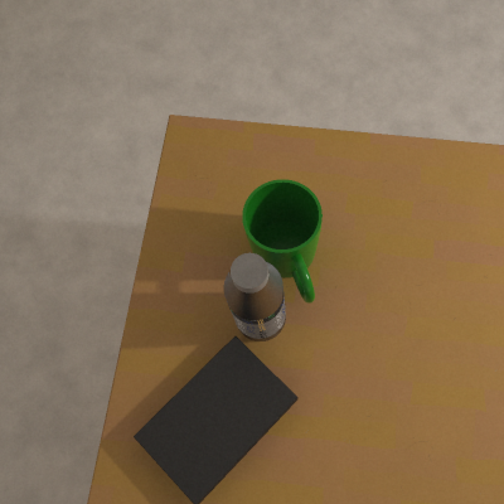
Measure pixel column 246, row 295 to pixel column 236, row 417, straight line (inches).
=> 5.5
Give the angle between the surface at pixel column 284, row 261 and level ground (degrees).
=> 88
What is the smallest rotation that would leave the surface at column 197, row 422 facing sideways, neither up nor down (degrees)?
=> 90
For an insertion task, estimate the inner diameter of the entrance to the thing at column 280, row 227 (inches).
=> 2.7
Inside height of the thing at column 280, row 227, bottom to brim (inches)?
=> 3.4
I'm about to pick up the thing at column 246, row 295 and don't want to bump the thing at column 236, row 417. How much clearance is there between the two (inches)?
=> 0.3
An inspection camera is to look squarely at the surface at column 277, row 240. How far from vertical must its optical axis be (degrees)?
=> 0
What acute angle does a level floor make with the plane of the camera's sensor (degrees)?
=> 20
